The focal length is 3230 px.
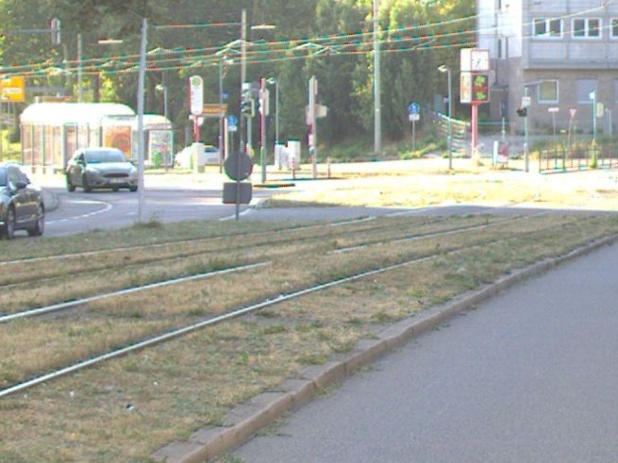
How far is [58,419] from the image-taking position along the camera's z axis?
16122mm

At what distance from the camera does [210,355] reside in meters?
21.1

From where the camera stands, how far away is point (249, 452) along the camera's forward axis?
15821 millimetres

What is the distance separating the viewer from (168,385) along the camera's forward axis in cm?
1844

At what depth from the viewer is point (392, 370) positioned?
22.0 m

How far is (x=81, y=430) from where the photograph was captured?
613 inches

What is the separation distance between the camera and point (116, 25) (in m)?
57.6

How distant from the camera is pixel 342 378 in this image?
65.1 feet

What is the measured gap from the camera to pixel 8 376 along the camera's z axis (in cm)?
1856
